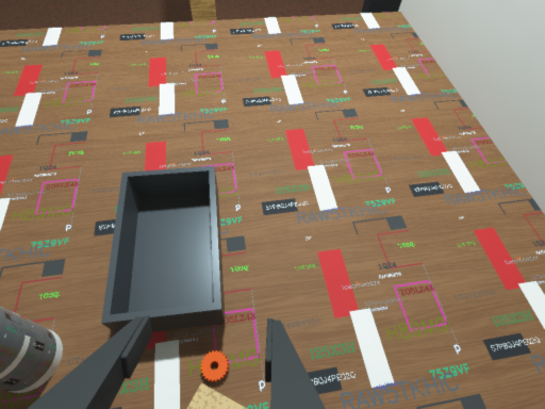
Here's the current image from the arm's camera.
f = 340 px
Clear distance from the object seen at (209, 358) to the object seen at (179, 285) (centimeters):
3.2 centimetres
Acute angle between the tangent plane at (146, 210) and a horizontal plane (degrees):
0 degrees
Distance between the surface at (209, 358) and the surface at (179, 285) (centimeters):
10.0 centimetres
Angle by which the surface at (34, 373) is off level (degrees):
90 degrees
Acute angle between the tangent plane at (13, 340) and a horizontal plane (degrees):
90 degrees
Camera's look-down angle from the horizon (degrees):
57 degrees
